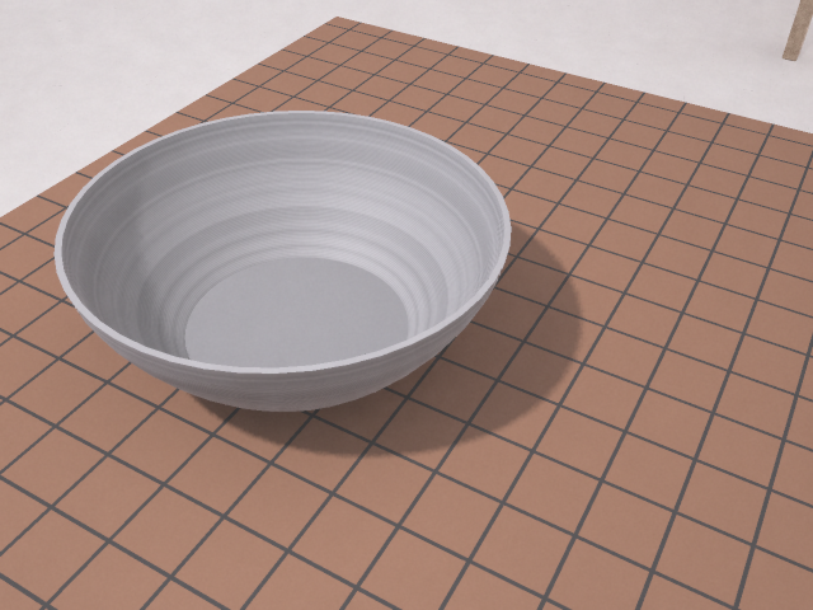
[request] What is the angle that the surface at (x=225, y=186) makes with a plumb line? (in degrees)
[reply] 34°
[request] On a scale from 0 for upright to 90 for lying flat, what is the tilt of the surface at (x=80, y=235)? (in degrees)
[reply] 19°
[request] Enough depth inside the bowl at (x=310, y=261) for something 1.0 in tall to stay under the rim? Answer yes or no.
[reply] Yes
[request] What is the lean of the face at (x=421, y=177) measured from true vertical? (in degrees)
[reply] 27°
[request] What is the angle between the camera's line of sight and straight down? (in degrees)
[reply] 50°
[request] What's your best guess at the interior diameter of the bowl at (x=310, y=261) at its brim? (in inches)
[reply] 5.7 in
